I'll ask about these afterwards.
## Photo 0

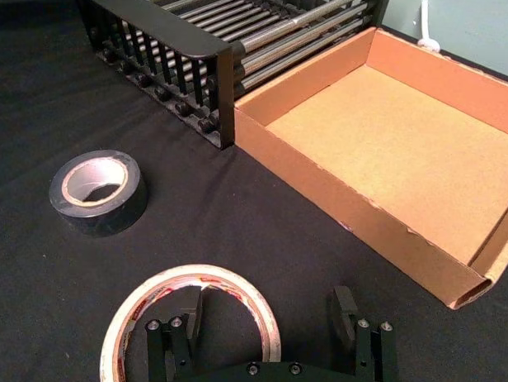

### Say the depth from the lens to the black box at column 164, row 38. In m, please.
0.216 metres.

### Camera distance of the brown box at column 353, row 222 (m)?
0.216 metres.

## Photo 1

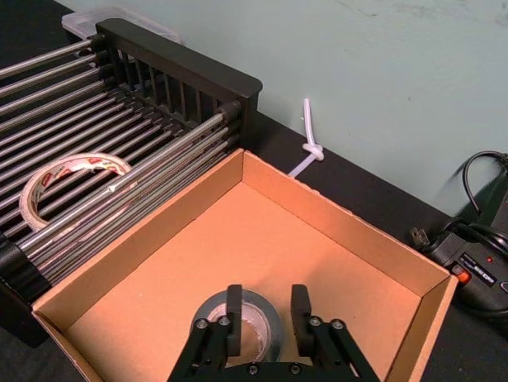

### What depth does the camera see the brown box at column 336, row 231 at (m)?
0.275 metres.

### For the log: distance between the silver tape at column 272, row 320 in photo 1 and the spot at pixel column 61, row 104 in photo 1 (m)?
0.325 metres.

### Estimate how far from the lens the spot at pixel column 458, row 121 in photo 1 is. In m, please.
0.272 metres.

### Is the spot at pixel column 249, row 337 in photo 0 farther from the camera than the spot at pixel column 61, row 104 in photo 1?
No.

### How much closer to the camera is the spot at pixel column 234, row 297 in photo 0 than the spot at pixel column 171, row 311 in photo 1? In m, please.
0.040 metres.

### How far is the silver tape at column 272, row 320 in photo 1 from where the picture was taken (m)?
0.210 metres.

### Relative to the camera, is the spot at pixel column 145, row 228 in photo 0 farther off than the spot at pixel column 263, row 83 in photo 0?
No.

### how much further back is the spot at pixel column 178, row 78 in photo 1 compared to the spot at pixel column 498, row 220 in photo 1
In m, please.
0.081 metres.

